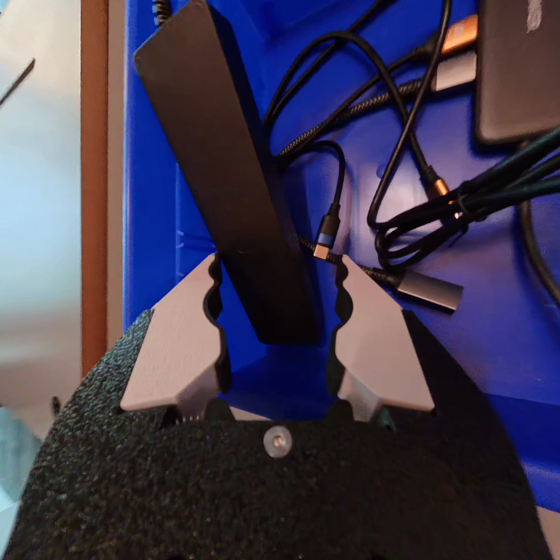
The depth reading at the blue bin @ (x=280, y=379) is 15 centimetres.
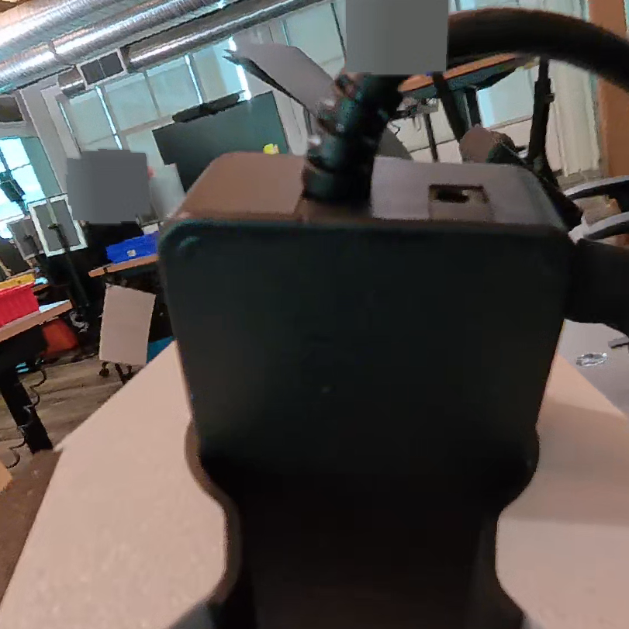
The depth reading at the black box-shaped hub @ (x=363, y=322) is 8 centimetres.
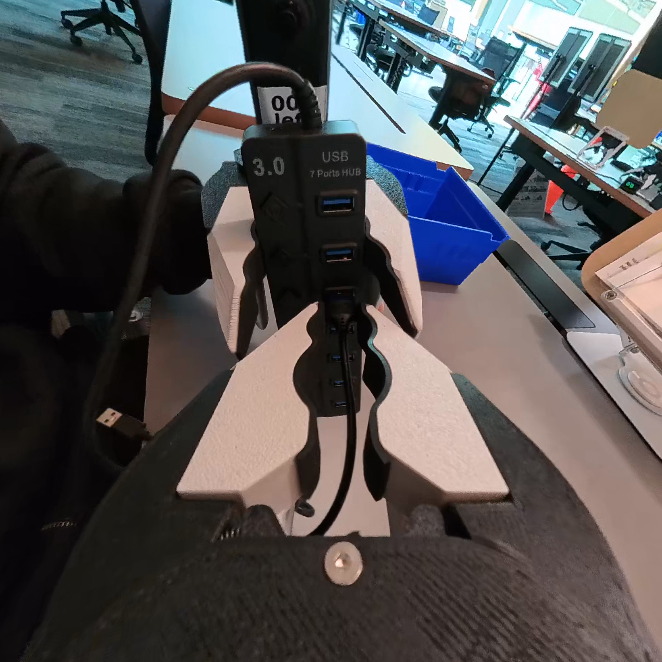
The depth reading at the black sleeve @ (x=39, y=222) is 26 centimetres.
